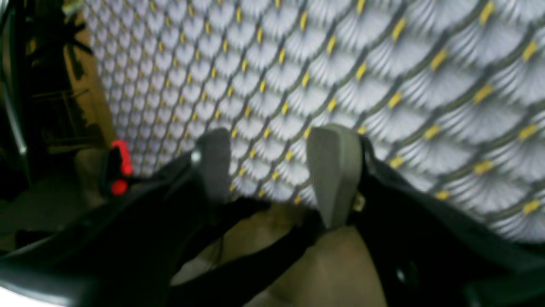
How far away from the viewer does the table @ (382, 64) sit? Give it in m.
0.137 m
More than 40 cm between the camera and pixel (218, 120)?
No
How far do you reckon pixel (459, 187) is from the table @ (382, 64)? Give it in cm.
8.3 cm
